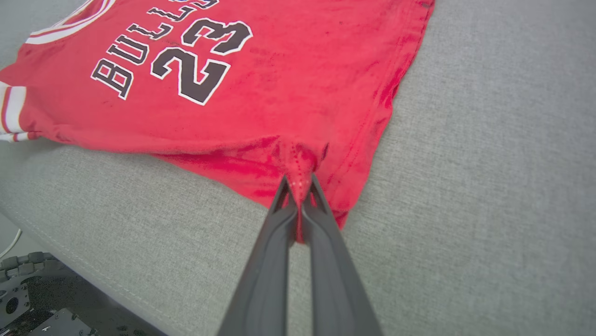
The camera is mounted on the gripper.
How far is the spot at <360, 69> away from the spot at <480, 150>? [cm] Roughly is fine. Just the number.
11

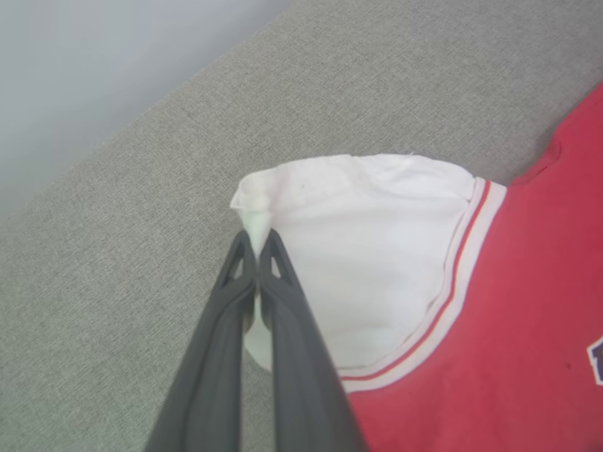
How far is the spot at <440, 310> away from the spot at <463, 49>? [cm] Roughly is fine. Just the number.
20

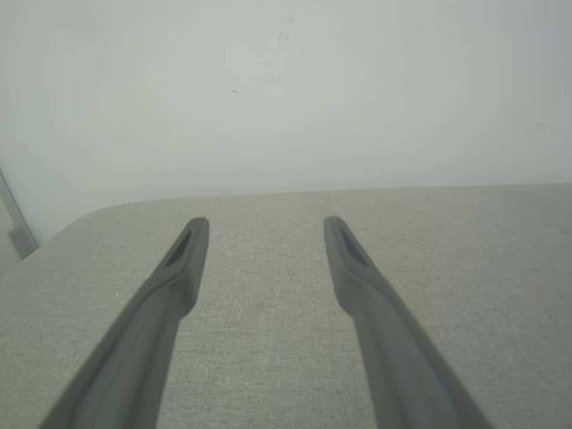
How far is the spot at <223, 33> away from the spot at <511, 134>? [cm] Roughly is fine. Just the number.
64

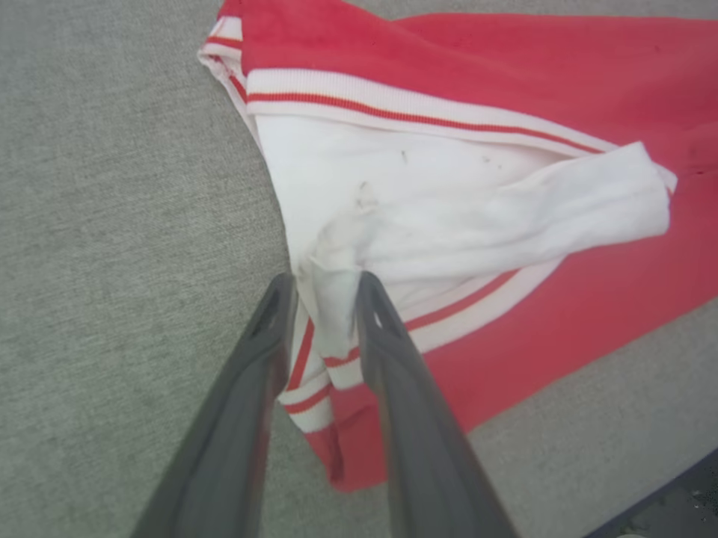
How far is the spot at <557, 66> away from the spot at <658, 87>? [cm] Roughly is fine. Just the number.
5

